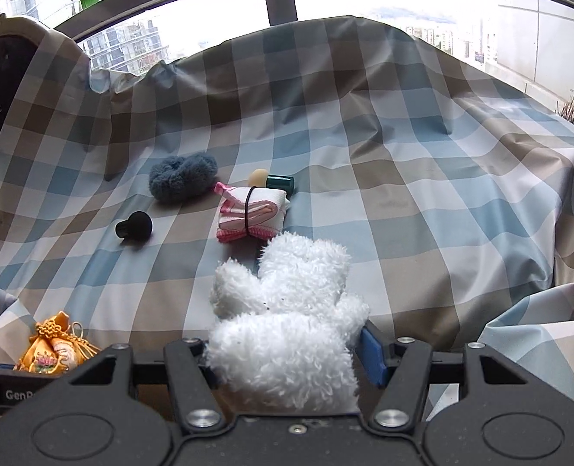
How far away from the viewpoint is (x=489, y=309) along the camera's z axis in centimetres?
24.3

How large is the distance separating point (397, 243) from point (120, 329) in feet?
0.981

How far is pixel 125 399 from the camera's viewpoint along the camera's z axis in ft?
0.200

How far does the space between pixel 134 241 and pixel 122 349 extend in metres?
0.346

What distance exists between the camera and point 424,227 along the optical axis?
1.059ft

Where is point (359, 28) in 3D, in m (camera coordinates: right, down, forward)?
(0.138, -0.406, 0.534)

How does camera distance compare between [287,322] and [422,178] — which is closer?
[287,322]

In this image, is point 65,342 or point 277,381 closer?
point 277,381

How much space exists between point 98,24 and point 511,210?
1075mm

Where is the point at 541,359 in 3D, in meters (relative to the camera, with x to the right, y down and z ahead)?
(0.155, 0.075, 0.140)

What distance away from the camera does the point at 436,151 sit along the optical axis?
1.476ft

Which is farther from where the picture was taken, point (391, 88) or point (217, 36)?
point (217, 36)

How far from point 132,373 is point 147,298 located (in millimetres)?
256

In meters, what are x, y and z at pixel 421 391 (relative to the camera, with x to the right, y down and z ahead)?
(0.033, 0.039, 0.068)

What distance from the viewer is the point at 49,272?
0.388 metres

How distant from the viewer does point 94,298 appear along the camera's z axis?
12.97 inches

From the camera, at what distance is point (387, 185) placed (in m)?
0.397

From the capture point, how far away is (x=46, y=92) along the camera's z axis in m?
0.538

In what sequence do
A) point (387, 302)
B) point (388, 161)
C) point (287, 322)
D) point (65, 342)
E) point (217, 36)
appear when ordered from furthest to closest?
1. point (217, 36)
2. point (388, 161)
3. point (387, 302)
4. point (65, 342)
5. point (287, 322)

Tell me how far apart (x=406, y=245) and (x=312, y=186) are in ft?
0.507

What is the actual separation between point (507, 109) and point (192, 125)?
2.004 ft

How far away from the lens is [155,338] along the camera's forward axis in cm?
27.9

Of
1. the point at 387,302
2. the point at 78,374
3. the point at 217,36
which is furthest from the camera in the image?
the point at 217,36
